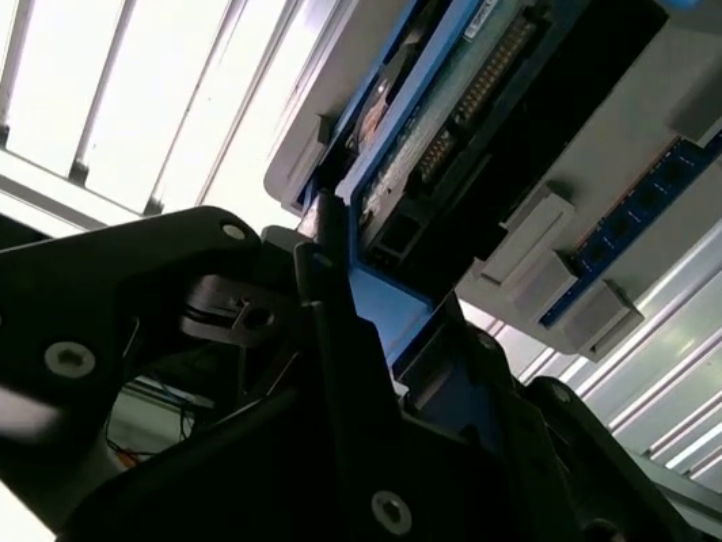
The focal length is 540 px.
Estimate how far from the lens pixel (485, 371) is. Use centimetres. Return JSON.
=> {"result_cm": 11.4}
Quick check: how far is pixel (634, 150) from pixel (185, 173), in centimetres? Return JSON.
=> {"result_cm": 21.4}
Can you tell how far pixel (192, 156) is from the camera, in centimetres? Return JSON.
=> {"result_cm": 26.1}
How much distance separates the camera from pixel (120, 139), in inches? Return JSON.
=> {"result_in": 10.1}
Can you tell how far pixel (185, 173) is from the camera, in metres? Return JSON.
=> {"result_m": 0.265}
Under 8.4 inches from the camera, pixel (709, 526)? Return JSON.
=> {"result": false}
